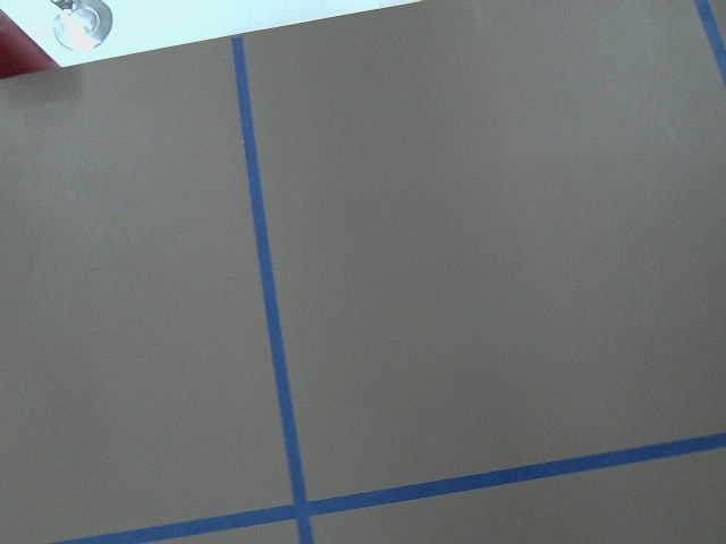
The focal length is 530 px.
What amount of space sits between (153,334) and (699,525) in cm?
38.5

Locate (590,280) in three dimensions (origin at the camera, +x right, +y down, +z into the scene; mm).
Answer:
(154, 4, 355)

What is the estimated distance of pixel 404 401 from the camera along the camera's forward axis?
0.36m

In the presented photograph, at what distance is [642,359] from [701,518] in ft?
0.34

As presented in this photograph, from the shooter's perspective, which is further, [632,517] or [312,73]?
[312,73]

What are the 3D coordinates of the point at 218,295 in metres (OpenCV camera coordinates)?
(-0.105, 0.015, 0.382)

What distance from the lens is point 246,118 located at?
0.40 metres

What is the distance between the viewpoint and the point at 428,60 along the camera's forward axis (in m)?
0.39

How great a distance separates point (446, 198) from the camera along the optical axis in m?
0.37

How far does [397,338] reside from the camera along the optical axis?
1.195ft

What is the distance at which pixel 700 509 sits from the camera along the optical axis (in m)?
0.33

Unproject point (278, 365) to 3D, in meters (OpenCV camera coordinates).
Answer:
(-0.059, 0.064, 0.368)

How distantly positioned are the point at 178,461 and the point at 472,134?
0.31 m

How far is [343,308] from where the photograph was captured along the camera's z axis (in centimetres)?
37.2

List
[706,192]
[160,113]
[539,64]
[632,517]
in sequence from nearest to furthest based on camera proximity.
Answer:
[632,517], [706,192], [539,64], [160,113]

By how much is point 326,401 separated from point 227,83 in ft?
0.83

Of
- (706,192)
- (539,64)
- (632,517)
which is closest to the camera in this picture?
(632,517)

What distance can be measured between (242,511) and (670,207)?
1.166ft

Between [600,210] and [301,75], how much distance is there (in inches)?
9.42

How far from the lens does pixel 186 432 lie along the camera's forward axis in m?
0.37

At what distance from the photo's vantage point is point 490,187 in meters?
0.37

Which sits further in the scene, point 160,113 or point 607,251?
point 160,113

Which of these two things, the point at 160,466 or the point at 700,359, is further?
the point at 160,466
